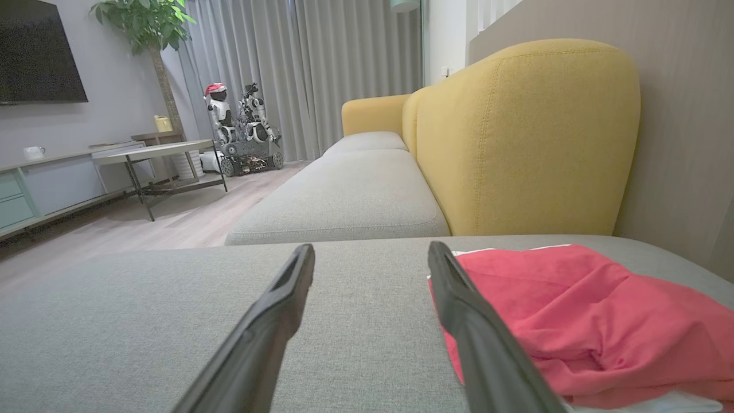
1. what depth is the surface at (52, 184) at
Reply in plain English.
Approximately 5.8 ft.
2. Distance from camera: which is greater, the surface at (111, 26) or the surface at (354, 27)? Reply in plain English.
The surface at (354, 27) is more distant.
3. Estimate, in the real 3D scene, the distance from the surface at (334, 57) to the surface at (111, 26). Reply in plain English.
It comes to 7.1 ft.
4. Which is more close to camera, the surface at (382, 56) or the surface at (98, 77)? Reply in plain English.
the surface at (98, 77)
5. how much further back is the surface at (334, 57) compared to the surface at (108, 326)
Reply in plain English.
Depth difference is 9.9 ft.
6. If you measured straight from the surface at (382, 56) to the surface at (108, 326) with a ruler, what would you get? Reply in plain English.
I'd say 12.2 ft.
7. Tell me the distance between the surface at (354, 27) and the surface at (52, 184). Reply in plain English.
Looks like 10.3 ft.
